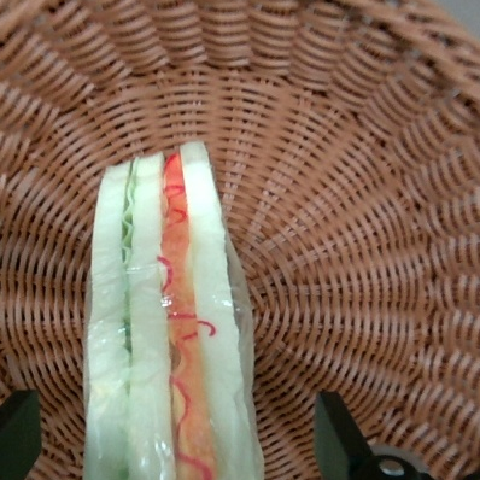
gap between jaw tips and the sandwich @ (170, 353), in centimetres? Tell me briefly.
The gap from the gripper tips to the sandwich @ (170, 353) is around 3.0 cm.
